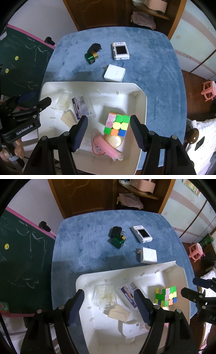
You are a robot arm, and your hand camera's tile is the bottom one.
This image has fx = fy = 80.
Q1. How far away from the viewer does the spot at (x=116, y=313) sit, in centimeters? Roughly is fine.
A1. The spot at (x=116, y=313) sits about 20 centimeters away.

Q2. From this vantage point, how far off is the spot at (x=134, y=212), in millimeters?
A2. That's 375 millimeters.

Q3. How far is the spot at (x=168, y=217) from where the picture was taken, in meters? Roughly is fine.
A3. That's 0.62 meters.

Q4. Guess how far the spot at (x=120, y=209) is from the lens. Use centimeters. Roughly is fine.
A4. It's 94 centimeters away.

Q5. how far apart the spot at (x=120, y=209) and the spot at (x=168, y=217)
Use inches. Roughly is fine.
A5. About 26 inches.

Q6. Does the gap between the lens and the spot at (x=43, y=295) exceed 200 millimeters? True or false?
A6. True

